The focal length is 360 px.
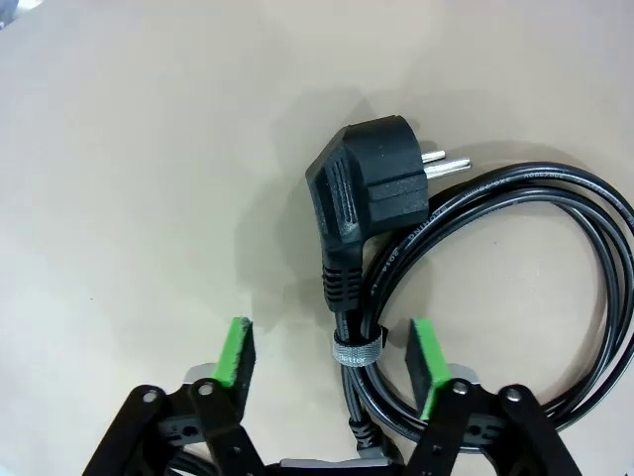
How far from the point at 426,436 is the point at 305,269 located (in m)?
0.087

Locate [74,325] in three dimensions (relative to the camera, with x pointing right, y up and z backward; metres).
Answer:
(-0.152, -0.051, -0.183)

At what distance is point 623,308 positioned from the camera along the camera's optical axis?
0.426ft

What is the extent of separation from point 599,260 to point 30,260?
0.315 metres

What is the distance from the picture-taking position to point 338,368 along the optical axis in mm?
162

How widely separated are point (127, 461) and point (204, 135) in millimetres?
119

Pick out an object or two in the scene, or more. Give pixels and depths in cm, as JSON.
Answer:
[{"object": "black plug", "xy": [371, 194], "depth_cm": 10.3}, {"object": "grey strap", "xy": [354, 350], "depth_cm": 13.6}]

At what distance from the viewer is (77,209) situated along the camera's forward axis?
6.14 inches

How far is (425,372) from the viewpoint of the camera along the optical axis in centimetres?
10.8

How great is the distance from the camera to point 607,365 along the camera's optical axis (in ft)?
0.443

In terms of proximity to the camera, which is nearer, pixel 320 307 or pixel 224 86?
pixel 224 86

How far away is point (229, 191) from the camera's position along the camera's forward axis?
0.142 metres

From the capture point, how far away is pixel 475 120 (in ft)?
0.393

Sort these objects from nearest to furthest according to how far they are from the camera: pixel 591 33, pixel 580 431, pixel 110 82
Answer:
1. pixel 591 33
2. pixel 110 82
3. pixel 580 431

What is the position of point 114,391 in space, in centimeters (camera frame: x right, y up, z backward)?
(-13.5, -9.7, -19.6)

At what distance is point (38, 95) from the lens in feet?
0.455

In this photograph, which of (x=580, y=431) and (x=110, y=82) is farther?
(x=580, y=431)

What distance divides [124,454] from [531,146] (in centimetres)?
16.7
